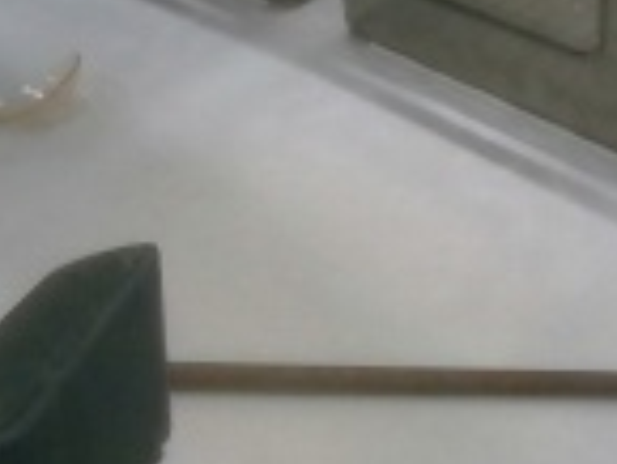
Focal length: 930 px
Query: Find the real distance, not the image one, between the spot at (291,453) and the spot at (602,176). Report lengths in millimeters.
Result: 125 mm
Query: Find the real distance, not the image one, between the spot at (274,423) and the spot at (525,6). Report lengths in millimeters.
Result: 139 mm
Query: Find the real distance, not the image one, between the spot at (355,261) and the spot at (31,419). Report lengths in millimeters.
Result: 195 mm
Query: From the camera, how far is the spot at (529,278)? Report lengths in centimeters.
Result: 24.6 cm
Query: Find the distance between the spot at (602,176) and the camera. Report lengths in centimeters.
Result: 27.0 cm
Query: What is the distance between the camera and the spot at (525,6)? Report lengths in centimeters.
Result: 26.7 cm
